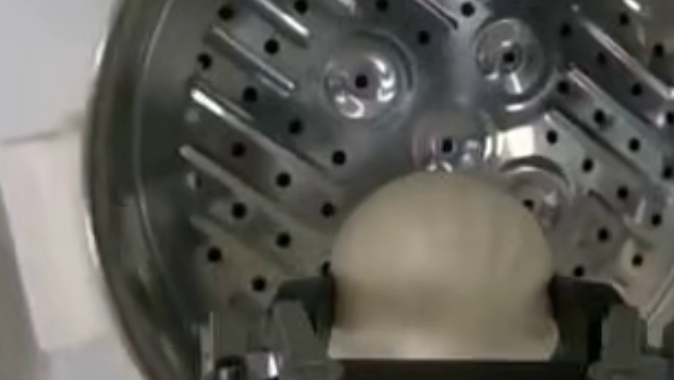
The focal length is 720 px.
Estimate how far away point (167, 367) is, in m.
0.250
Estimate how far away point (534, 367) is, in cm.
16.6
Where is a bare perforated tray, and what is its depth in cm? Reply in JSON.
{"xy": [361, 1], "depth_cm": 32.3}
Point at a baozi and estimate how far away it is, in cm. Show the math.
Pixel: (440, 264)
Edge pixels: (330, 265), (552, 265)
Span in pixels = 552 - 330 = 222 px
Real span ≈ 7.1 cm
Depth = focal length × real span / span in pixels = 720 × 7.1 / 222 = 23.0 cm
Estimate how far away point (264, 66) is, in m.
0.316
